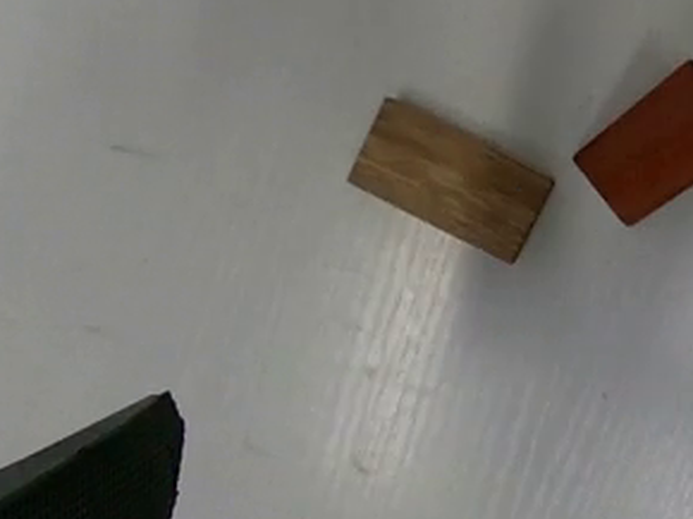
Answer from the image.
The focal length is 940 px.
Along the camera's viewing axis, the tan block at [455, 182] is 0.29 meters out.
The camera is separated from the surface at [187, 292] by 0.33 meters.
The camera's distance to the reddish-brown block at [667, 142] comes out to 0.26 meters.
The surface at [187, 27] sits 0.32 meters from the camera.
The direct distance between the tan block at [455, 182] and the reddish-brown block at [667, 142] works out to 0.07 meters.
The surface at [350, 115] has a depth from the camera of 0.31 meters.
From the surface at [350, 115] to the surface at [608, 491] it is 0.15 meters.
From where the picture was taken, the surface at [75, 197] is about 0.34 meters away.
